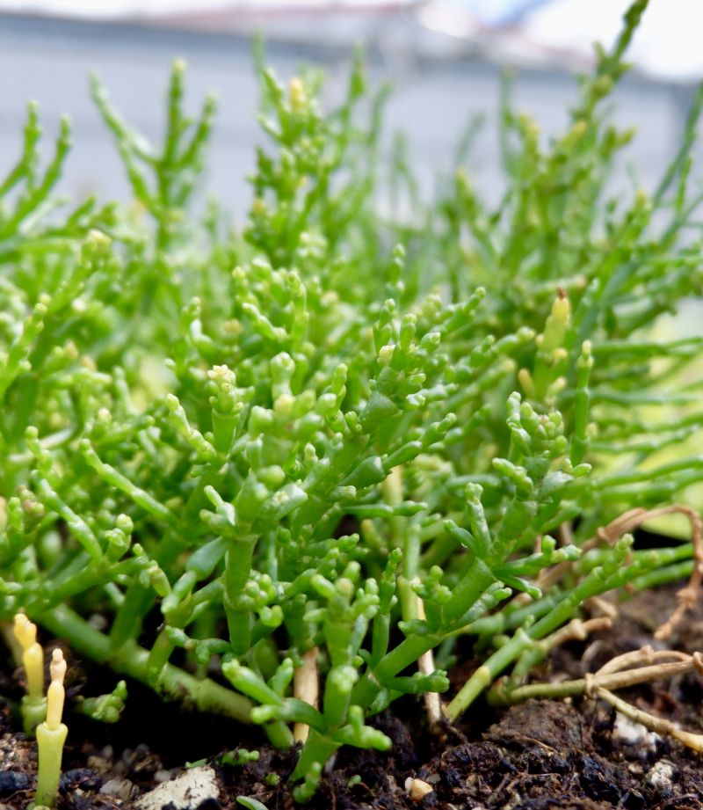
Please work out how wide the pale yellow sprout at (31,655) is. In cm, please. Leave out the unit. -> 0.3
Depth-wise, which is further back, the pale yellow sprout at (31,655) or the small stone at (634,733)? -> small stone
